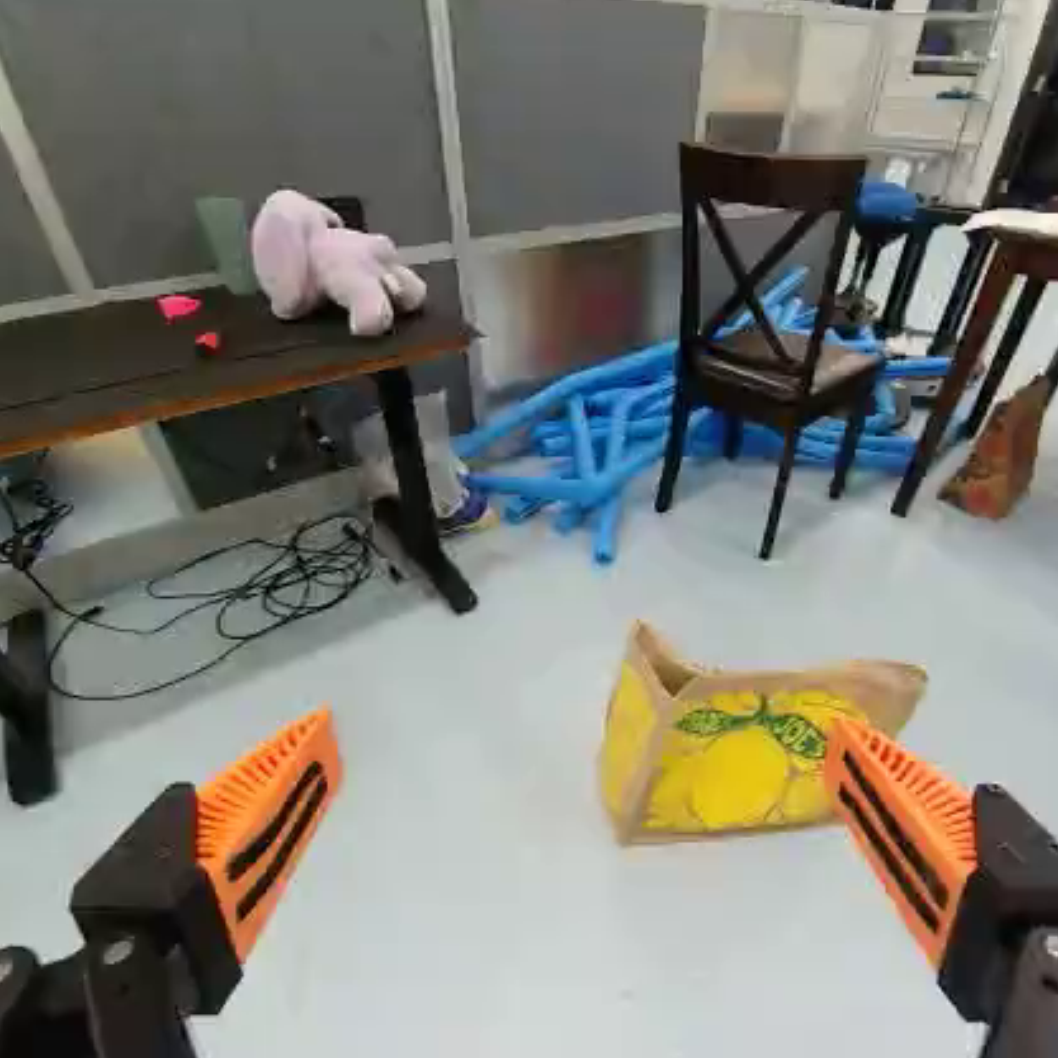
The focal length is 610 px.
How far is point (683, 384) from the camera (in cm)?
159.0
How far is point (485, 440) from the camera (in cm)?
189.4
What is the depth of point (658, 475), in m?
2.006
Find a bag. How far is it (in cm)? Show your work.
Pixel: (985, 488)
Endpoints: (969, 513), (1050, 387)
Size in pixels = sqrt((1050 - 969)^2 + (513 - 387)^2) = 150 px
Physical size: about 44.2 cm
Distance from the camera = focal length * physical size / size in pixels = 610 * 44.2 / 150 = 179.7 cm
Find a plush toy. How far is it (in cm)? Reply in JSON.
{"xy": [310, 260], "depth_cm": 109.4}
